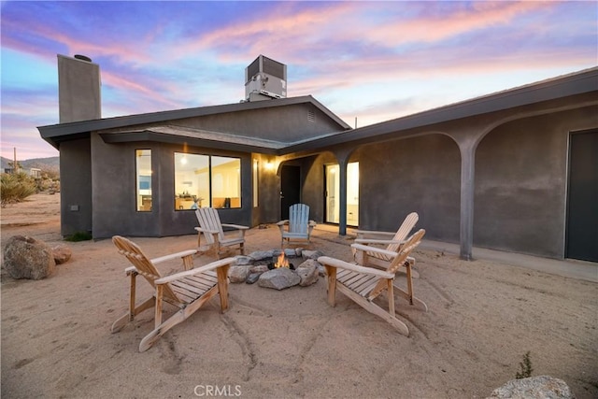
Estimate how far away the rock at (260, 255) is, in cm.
419.1
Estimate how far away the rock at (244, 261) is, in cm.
397.7
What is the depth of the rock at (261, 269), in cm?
371.5
